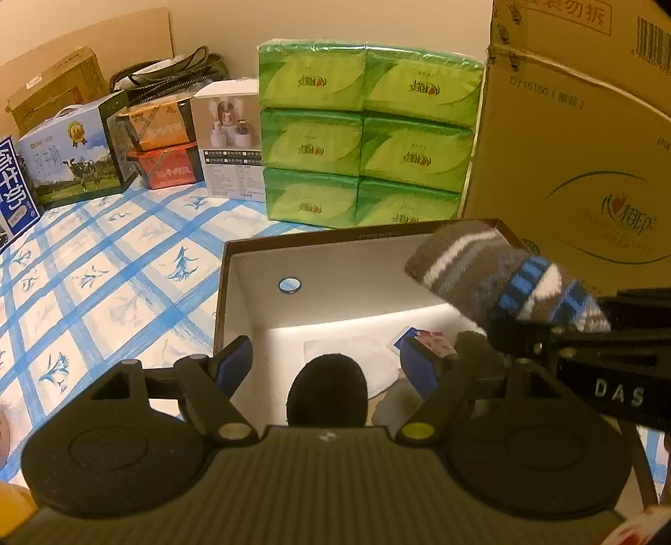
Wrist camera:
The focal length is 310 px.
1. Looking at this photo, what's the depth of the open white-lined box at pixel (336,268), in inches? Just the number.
10.4
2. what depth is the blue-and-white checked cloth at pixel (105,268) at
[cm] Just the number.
37.6
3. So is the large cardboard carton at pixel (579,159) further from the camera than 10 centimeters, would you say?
Yes.
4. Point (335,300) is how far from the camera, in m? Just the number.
0.294
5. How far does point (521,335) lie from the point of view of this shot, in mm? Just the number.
135
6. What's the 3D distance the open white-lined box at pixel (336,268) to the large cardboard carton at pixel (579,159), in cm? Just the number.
27.2
